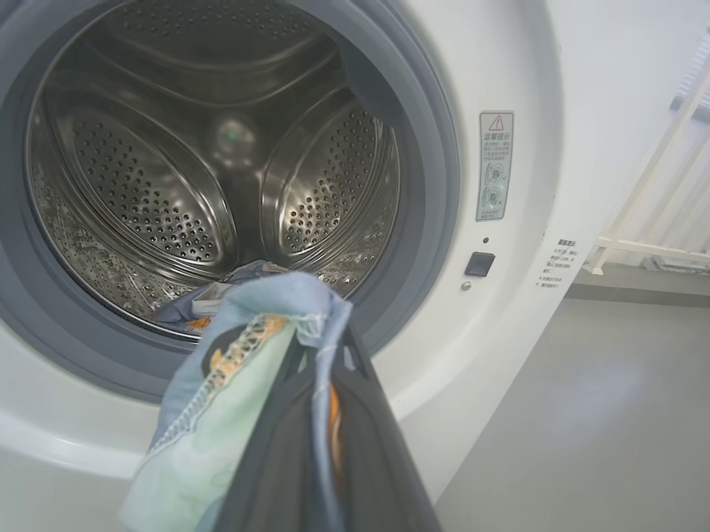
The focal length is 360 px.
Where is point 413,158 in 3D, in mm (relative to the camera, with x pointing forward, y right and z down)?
(261, 42, -77)

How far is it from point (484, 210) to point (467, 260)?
0.045 m

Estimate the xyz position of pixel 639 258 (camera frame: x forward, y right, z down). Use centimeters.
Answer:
(160.4, 123.1, -3.0)

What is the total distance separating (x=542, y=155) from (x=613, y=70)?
6.5 cm

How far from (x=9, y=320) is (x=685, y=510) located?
1060 millimetres

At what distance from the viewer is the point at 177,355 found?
12.74 inches

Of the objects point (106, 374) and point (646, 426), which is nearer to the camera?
point (106, 374)

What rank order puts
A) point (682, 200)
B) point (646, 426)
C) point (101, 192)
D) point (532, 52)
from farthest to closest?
1. point (682, 200)
2. point (646, 426)
3. point (101, 192)
4. point (532, 52)

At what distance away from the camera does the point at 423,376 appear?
35.7 cm

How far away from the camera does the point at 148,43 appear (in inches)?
16.26

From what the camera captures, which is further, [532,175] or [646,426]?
[646,426]

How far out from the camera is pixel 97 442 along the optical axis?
29.3 centimetres

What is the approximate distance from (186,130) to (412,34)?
1.289 feet

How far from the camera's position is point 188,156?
19.91 inches

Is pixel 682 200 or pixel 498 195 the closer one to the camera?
pixel 498 195

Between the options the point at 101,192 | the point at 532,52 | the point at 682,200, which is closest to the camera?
the point at 532,52

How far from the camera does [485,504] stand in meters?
0.610

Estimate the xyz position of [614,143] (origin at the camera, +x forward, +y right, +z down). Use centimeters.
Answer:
(26.4, 18.7, -8.8)

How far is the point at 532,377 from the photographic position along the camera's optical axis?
939mm

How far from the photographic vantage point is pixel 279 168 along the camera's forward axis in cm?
55.3

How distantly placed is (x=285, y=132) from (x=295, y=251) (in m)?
0.207

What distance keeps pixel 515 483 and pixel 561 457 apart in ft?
0.482

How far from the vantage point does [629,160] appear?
0.277 m
